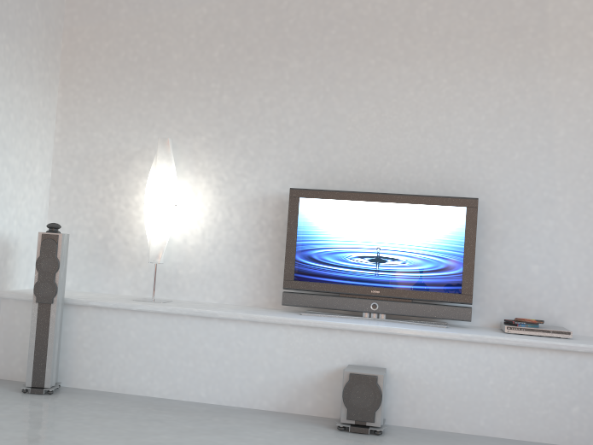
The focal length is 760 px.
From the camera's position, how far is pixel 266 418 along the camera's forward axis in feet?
16.4

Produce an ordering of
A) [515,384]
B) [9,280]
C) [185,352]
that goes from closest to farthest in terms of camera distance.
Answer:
[515,384]
[185,352]
[9,280]

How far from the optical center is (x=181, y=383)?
17.5 ft

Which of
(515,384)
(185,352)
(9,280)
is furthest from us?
(9,280)

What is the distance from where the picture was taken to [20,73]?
5654 millimetres

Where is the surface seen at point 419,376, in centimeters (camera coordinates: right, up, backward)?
(81, -102, -506)

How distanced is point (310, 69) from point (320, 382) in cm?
238

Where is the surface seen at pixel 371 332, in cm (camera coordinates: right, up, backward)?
(50, -74, -513)

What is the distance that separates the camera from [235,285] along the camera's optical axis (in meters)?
5.91

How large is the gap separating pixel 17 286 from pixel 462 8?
13.1 feet

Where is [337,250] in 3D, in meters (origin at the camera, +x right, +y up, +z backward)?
(0.30, -0.21, -5.55)

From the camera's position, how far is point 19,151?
225 inches

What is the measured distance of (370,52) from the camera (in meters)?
5.81

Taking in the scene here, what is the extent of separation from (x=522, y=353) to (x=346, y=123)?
2.11 m

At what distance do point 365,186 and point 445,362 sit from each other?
1476mm

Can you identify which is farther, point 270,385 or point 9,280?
point 9,280

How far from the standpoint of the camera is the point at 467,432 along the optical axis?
4996 mm

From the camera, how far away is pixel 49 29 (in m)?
6.02

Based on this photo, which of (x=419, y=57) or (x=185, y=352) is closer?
(x=185, y=352)

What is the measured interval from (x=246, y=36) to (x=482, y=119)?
1943 mm

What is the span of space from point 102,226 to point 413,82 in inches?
107

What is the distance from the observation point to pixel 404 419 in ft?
16.6
